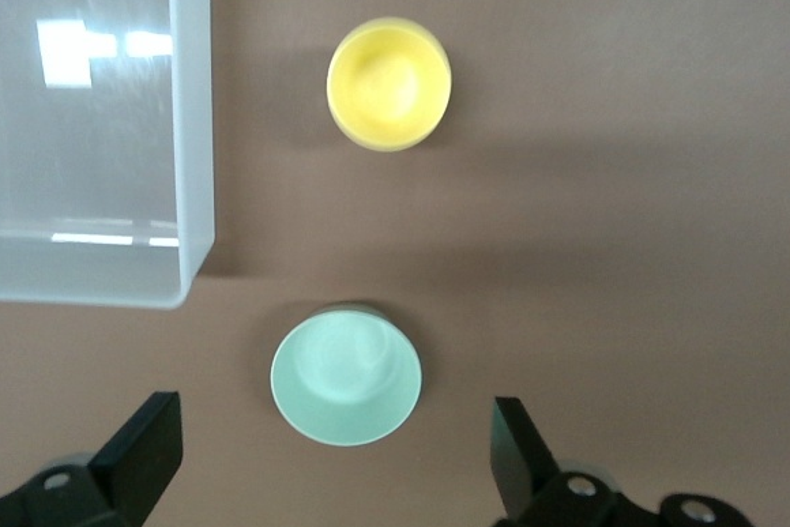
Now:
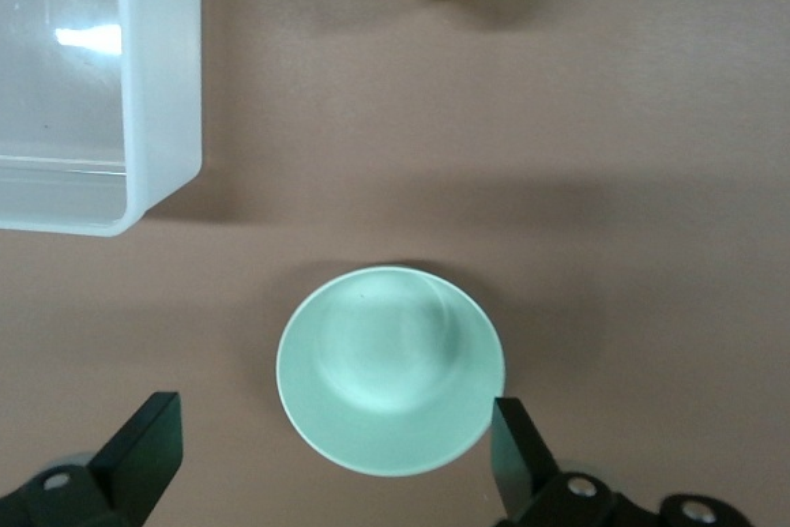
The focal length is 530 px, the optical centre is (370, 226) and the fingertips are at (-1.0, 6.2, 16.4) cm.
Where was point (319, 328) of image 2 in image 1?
[300, 349]
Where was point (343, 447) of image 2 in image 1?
[318, 428]
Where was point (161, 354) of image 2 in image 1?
[187, 368]
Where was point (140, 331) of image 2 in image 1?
[172, 352]
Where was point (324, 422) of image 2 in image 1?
[304, 412]
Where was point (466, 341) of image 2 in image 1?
[398, 357]
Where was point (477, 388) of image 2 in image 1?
[405, 388]
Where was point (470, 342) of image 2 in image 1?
[401, 358]
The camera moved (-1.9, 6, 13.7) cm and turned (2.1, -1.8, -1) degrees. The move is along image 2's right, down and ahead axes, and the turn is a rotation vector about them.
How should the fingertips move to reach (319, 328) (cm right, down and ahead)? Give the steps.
Same point in image 1: (300, 349)
Lens distortion: small
Without the rotation = (300, 349) rotated by (-2.1, 1.8, 1) degrees = (314, 368)
Disparity in y = 368 - 328 = 40 px
Pixels from centre = 368 - 226 = 142 px
Depth = (focal length * move down - pixels from centre * move ahead) / disparity = (530 * 6 - 142 * 13.7) / 40 = (3180 - 1945.4) / 40 = 1234.6 / 40 = 30.9 cm
Right of the camera = (x - centre x) * depth / focal length = (319 - 370) * 30.9 / 530 = -3.0 cm
Down from the camera = (y - centre y) * depth / focal length = (328 - 226) * 30.9 / 530 = 5.9 cm
From the fingertips = (right, down, depth) - fingertips = (-3.0, 5.9, 30.9) - (-1.0, 6.2, 16.4) = (-2.0, -0.3, 14.5) cm
Between the fingers? no
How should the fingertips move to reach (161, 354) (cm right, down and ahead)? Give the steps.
Same point in image 1: (187, 368)
Lens distortion: small
Without the rotation = (187, 368) rotated by (-2.1, 1.8, 1) degrees = (201, 384)
Disparity in x = 201 - 161 = 40 px
Pixels from centre = 201 - 370 = -169 px
Depth = (focal length * move right - pixels from centre * move ahead) / disparity = (530 * (-1.9) - (-169) * 13.7) / 40 = (-1007 - (-2315.3)) / 40 = 1308.3 / 40 = 32.7 cm
Right of the camera: about -13.1 cm
Down from the camera: about 8.0 cm
From the fingertips = (right, down, depth) - fingertips = (-13.1, 8.0, 32.7) - (-1.0, 6.2, 16.4) = (-12.1, 1.8, 16.3) cm
Between the fingers? no
